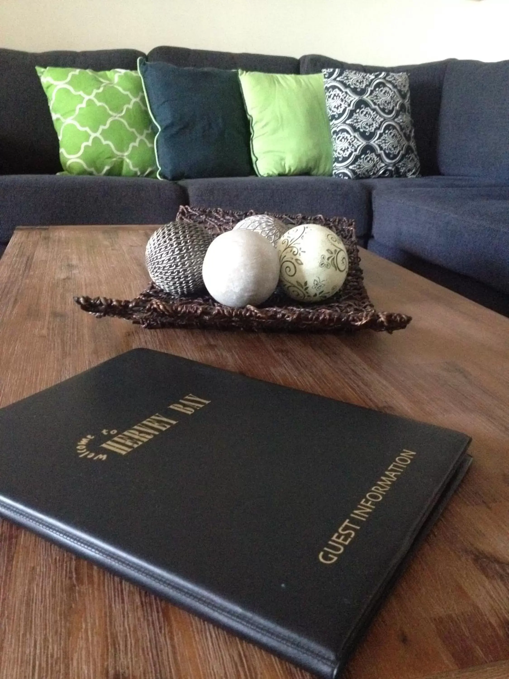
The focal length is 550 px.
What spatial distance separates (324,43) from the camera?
9.23 ft

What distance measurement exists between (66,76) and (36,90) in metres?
0.17

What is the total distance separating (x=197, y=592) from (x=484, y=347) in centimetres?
52

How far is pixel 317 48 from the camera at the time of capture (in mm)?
2818

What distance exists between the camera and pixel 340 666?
26 cm

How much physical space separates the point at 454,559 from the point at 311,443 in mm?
130

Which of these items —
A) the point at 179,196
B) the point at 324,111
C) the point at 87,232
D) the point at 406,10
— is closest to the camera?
the point at 87,232

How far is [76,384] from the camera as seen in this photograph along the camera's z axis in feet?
1.69

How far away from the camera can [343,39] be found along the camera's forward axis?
2834 mm

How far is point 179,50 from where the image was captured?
2447 millimetres

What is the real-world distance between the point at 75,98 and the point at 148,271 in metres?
1.63

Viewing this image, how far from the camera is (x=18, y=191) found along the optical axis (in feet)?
5.81

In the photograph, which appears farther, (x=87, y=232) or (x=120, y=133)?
(x=120, y=133)

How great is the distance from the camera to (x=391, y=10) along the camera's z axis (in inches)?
112

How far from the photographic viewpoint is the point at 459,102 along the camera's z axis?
2512 millimetres

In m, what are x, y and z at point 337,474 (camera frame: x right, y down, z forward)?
(0.06, 0.10, 0.39)

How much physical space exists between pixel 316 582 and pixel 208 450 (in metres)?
0.14

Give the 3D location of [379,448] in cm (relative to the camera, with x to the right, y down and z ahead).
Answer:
(10, 8, 42)

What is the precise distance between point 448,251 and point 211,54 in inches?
61.6

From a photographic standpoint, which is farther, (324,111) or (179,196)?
(324,111)

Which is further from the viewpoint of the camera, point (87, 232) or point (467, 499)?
point (87, 232)

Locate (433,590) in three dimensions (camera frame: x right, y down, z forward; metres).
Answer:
(0.10, 0.15, 0.32)

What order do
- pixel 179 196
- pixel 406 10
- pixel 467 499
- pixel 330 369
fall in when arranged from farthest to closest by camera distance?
pixel 406 10, pixel 179 196, pixel 330 369, pixel 467 499
